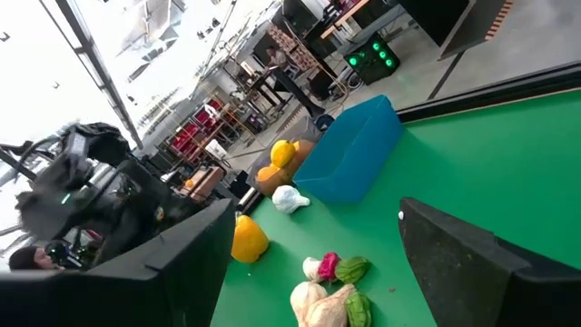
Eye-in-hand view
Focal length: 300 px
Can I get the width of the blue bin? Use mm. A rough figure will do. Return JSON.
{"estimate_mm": 194}
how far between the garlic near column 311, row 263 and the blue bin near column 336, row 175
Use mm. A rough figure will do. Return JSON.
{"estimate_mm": 127}
